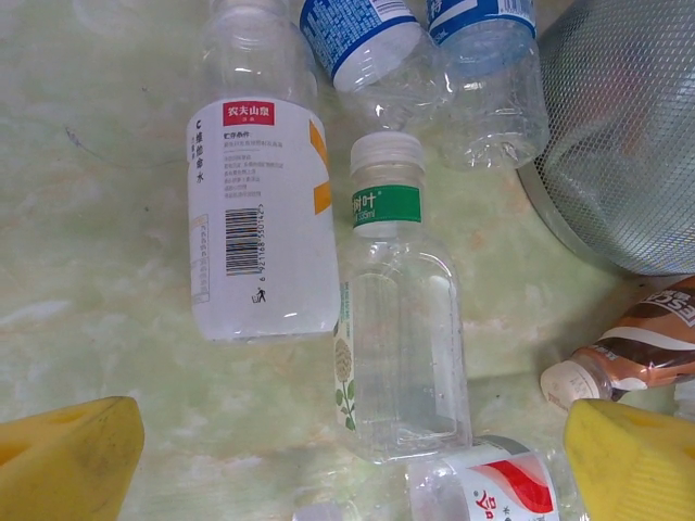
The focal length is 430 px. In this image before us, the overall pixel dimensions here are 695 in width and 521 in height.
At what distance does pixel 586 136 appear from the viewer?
0.805 ft

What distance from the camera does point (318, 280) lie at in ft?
0.582

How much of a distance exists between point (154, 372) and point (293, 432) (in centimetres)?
7.8

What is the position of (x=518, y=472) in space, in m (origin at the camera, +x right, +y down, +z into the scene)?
(0.082, 0.102, 0.202)

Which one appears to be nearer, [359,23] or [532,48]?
[359,23]

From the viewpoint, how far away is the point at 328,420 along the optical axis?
233mm

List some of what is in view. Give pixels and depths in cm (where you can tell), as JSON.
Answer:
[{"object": "white-labelled bottle", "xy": [261, 217], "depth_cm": 17.1}, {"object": "green-banded clear bottle", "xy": [396, 326]}, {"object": "brown bottle", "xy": [635, 353], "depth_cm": 26.2}]

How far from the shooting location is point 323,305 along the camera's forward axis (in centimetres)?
17.7

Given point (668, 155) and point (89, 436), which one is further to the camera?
point (668, 155)

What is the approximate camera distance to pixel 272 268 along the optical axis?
0.554 feet

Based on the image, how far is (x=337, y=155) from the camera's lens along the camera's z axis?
0.853ft

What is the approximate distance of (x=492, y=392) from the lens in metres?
0.269

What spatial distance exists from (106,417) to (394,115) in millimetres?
200

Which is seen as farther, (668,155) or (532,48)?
(532,48)

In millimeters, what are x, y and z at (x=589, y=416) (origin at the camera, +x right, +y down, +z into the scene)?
(49, 31, 85)

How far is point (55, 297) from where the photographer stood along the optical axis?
0.660 feet

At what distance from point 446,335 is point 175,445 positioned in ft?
0.469

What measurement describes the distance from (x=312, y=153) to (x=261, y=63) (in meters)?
0.053
